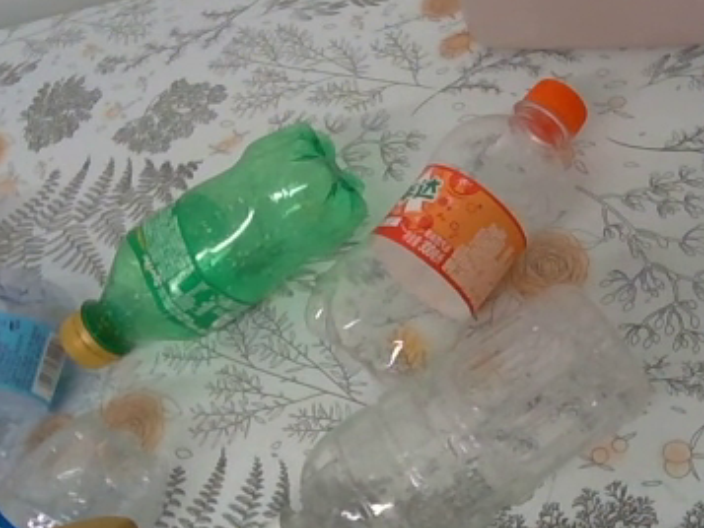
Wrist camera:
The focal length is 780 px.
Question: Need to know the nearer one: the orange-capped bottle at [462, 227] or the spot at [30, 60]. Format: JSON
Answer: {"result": "orange-capped bottle at [462, 227]"}

